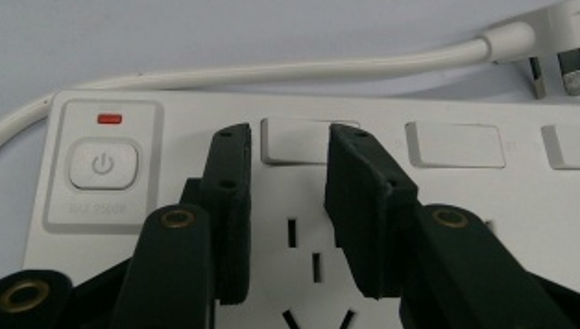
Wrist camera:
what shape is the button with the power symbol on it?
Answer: it's a rectangle with rounded corners.
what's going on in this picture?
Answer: a dark two-fingered gripper is held open over a white power strip lying on a pale surface, with its white cord running behind it.
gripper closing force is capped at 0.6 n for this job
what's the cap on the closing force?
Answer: the closing force is capped at 0.6 n.
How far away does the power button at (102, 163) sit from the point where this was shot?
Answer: Its depth is about 10.6 cm.
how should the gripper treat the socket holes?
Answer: keep the fingertips out of them
